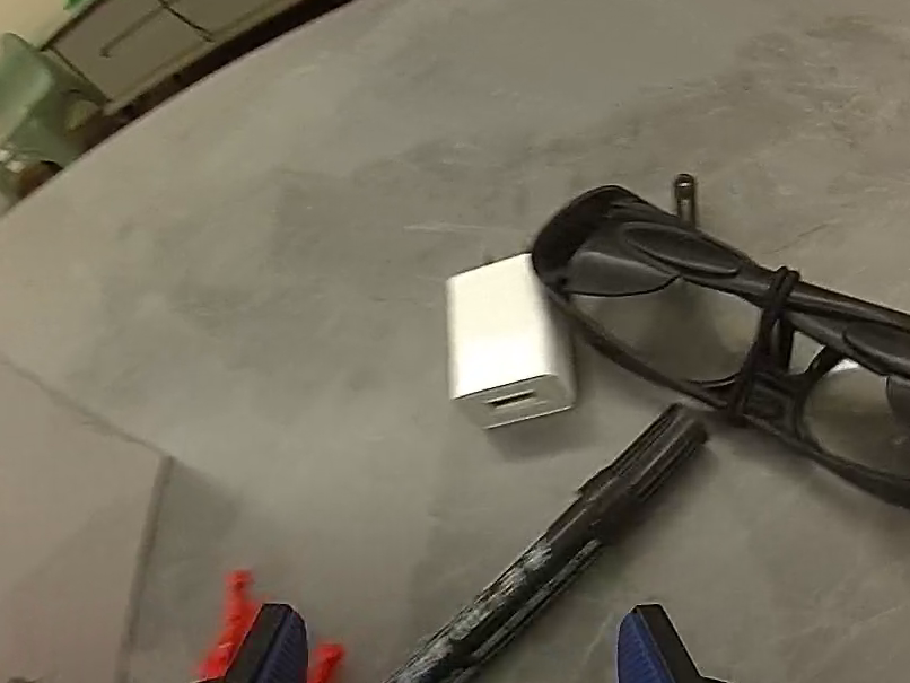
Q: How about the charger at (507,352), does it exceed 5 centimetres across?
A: no
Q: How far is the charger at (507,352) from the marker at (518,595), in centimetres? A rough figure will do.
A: 6 centimetres
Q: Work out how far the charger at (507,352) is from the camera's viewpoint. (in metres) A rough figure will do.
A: 0.19 metres
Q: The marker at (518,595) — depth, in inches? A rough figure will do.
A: 6 inches
